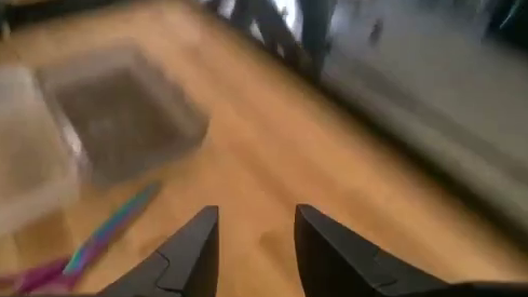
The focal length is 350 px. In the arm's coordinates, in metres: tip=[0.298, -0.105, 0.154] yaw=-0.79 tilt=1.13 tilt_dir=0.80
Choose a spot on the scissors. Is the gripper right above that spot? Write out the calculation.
Scissors: pixel (34, 277)
Going straight down, the gripper lands: below the picture
Error right in the picture ≈ -0.164 m
Error up in the picture ≈ 0.059 m
Picture right, in the arm's axes = (cos(yaw), sin(yaw)) = (cos(-0.79), sin(-0.79)) = (0.704, -0.710)
Picture up, in the arm's axes = (-sin(yaw), cos(yaw)) = (0.710, 0.704)
Move = error right × picture right + error up × picture up = -0.164 × (0.704, -0.710) + 0.059 × (0.710, 0.704) = (-0.074, 0.158) m
Target = tip + move = (0.298, -0.105) + (-0.074, 0.158) = (0.224, 0.053) m
Distance to move = √((-0.074)² + 0.158²) = 0.174 m
Lined up (within 0.02 m)? 0.174 ≥ 0.02, so no
